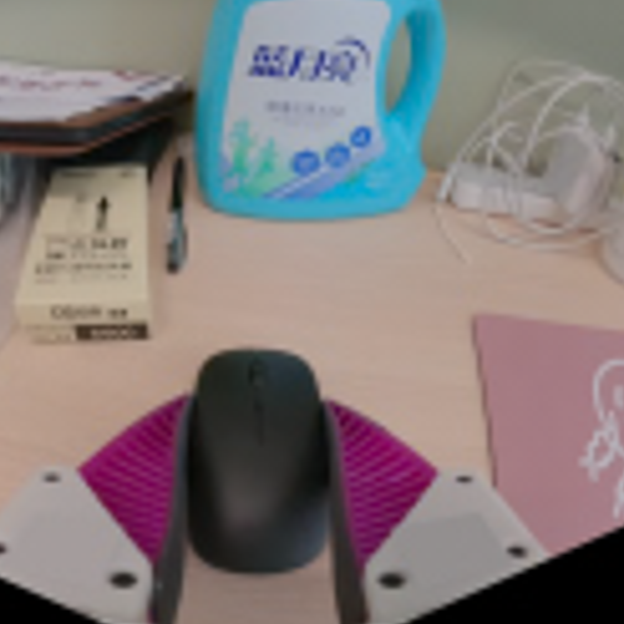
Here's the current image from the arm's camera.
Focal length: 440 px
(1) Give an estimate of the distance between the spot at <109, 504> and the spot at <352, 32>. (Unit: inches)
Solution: Around 10.5 inches
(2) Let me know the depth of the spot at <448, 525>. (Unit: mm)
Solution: Around 88 millimetres
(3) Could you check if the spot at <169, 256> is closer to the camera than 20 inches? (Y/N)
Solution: Y
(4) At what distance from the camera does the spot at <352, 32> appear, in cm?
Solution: Around 23.1 centimetres
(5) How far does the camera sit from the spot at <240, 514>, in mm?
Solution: Around 121 millimetres
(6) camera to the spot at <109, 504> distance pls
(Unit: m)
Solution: Around 0.090 metres
